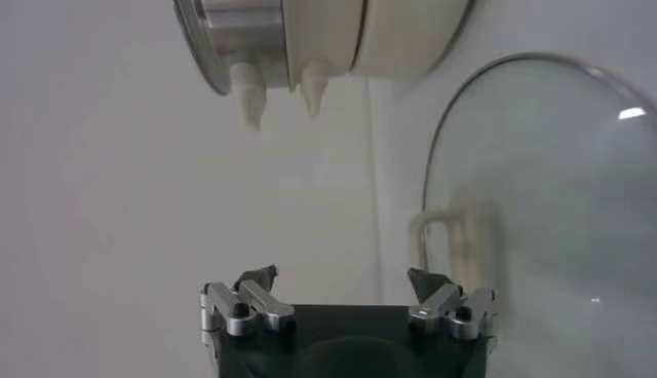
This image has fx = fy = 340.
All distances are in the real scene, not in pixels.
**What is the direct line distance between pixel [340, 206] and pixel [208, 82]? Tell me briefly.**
Around 14.7 in, point to point.

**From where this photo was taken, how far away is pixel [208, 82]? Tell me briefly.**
Depth: 11.8 in.

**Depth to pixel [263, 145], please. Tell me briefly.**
24.1 in, roughly.

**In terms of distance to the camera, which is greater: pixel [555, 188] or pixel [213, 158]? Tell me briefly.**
It's pixel [213, 158].

